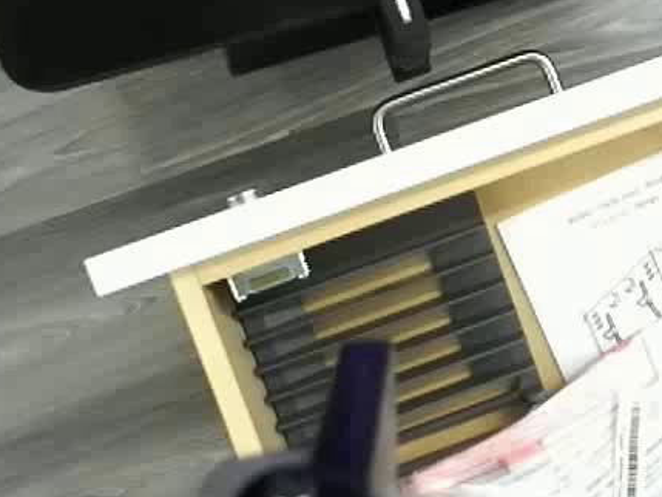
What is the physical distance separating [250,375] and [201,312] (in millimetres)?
60

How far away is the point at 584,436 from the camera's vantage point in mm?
633

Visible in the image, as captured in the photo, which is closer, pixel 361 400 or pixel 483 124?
pixel 361 400

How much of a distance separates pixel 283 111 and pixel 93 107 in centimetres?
21.6

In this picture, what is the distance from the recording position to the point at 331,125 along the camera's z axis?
134.5 centimetres

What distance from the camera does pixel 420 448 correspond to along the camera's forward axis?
0.652 m

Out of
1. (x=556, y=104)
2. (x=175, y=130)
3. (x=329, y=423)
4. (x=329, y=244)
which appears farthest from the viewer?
(x=175, y=130)

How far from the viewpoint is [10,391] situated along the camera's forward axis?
4.525 feet

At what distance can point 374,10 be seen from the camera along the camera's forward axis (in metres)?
0.561

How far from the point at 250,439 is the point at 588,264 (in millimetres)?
220

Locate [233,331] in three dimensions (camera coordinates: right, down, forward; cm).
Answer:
(-5.0, 4.4, 61.5)

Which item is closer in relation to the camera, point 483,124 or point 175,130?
point 483,124

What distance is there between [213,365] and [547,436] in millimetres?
192

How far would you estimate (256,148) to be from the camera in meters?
1.350

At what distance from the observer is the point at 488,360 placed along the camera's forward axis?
64.6 cm

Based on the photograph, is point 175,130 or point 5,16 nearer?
point 5,16

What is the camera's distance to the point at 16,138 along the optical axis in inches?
53.55

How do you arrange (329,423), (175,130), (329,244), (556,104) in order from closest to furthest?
(329,423)
(556,104)
(329,244)
(175,130)

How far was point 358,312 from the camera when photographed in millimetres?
649

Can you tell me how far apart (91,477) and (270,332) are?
31.93 inches

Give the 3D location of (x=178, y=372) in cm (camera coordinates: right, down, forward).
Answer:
(-17.6, 14.7, 137.2)

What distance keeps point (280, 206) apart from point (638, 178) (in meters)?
0.216

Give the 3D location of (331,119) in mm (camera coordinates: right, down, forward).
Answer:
(2, -151, 1344)
